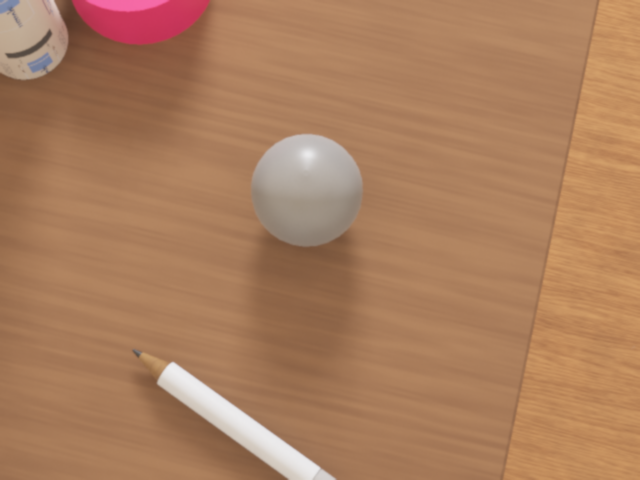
How far does the ball at (306, 190) sit from pixel (51, 181)?
A. 29.0 cm
B. 47.8 cm
C. 17.6 cm
Answer: C. 17.6 cm
Which is at less depth: pixel (441, 108) or pixel (604, 154)?
A. pixel (441, 108)
B. pixel (604, 154)
Answer: A. pixel (441, 108)
Quick one: depth of pixel (153, 22)?
A. 73.4 cm
B. 38.7 cm
Answer: A. 73.4 cm
Less than 110 cm from the camera: is that where the ball at (306, 190) is?
A. Yes
B. No
Answer: A. Yes
What distance separates pixel (51, 181) from the camera?
A. 73.7 cm
B. 148.5 cm
C. 603.3 cm
D. 299.3 cm
Answer: A. 73.7 cm
What distance separates pixel (605, 456) from the camera?
A. 238.4 cm
B. 159.6 cm
Answer: B. 159.6 cm
